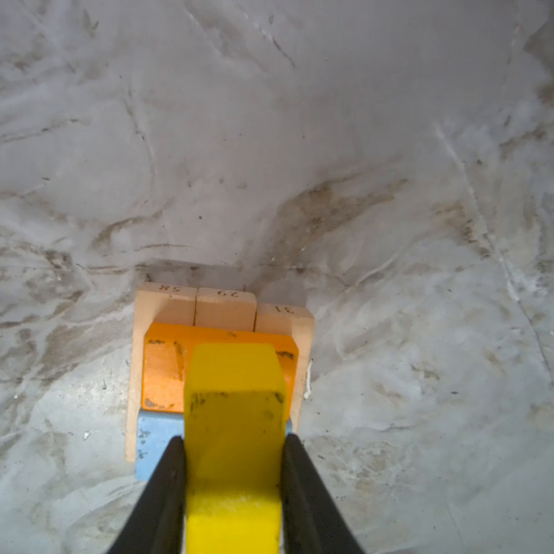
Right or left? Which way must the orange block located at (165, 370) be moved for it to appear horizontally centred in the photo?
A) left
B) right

B

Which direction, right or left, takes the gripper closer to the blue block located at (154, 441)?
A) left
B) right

A

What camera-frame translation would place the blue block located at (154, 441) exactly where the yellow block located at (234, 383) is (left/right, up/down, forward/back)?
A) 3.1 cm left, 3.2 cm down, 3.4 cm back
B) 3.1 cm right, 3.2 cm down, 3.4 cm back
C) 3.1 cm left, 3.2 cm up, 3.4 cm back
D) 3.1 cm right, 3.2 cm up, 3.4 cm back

D

